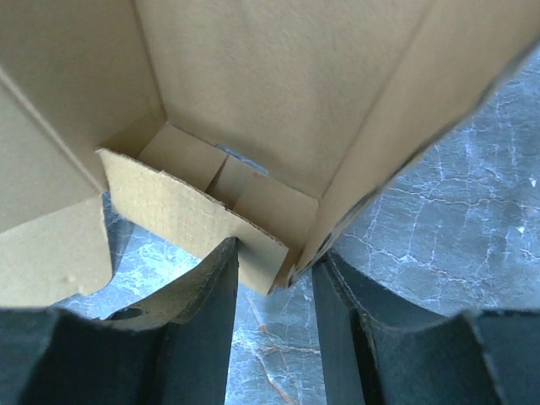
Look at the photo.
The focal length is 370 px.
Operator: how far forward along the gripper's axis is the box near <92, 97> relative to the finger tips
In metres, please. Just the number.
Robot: 0.041
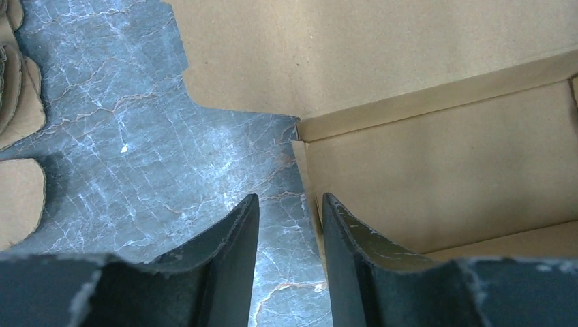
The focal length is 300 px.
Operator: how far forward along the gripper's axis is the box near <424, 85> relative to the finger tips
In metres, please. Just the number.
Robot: 0.072
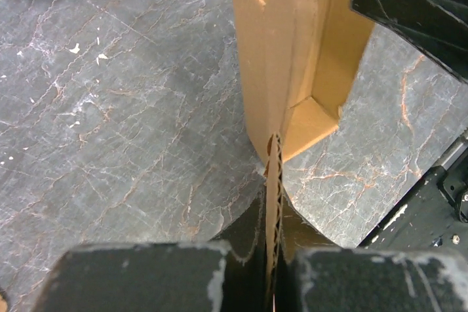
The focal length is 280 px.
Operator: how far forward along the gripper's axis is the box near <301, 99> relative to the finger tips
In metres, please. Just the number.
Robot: 0.165
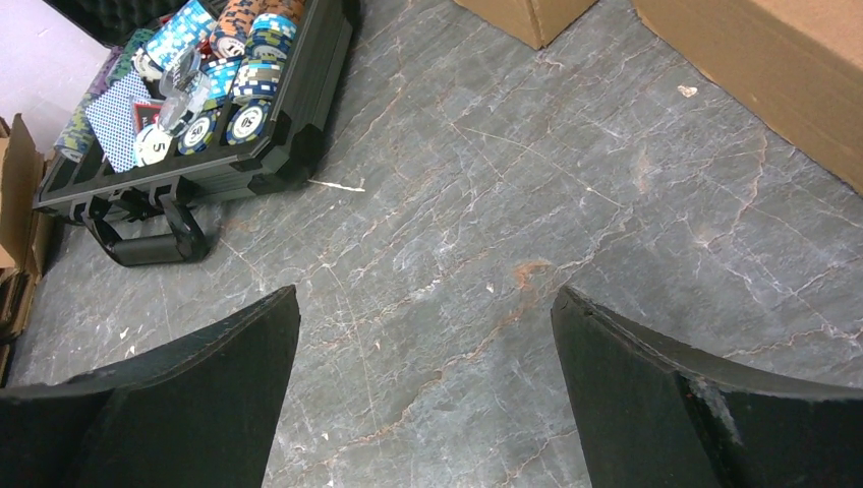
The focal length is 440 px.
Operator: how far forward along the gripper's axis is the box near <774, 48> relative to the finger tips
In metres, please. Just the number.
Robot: 0.093
